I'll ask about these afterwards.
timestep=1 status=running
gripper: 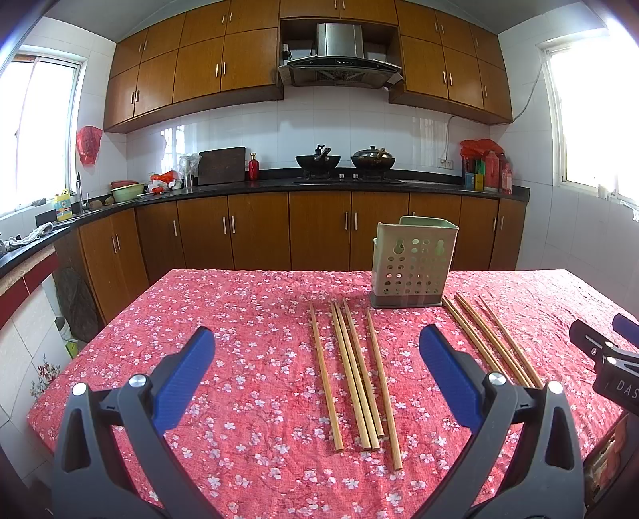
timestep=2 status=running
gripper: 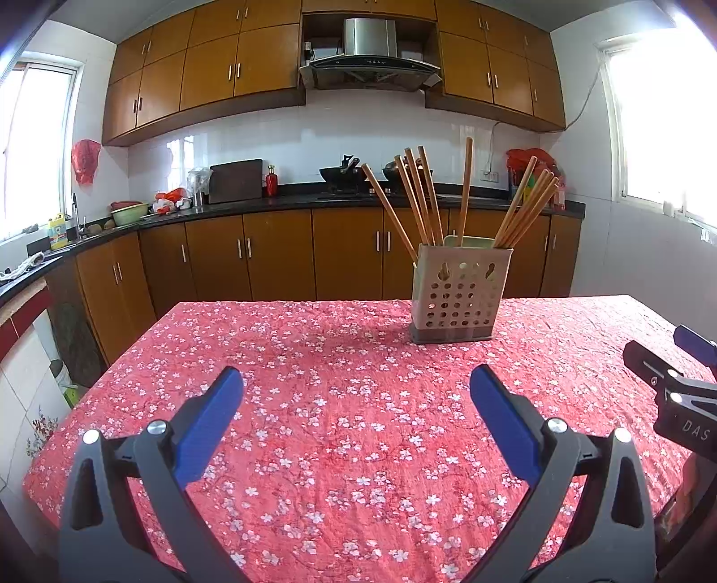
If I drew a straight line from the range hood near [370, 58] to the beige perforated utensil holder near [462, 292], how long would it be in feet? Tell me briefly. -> Best guess: 5.2 ft.
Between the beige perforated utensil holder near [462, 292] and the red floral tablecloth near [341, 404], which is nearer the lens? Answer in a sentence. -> The nearer one is the red floral tablecloth.
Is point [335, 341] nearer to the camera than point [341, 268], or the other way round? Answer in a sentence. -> Point [335, 341] is nearer.
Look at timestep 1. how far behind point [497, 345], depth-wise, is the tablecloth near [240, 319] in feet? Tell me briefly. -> By about 0.3 ft.
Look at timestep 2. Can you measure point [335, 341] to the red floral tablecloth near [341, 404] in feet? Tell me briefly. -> 0.4 ft or so.
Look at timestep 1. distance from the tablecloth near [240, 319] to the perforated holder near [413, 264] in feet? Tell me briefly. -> Somewhere around 0.9 ft.
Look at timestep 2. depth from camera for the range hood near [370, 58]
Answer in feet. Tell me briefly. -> Approximately 3.8 ft.
